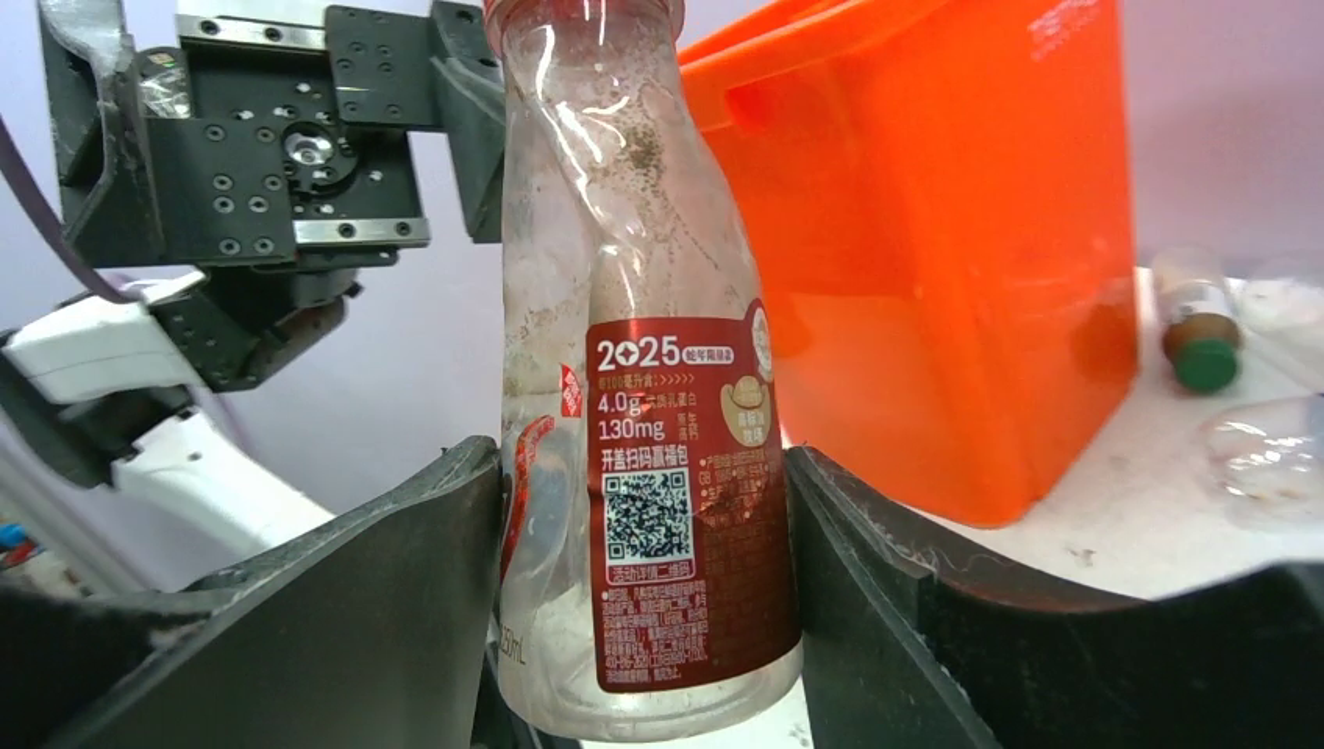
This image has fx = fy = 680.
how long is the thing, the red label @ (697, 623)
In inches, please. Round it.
2 inches
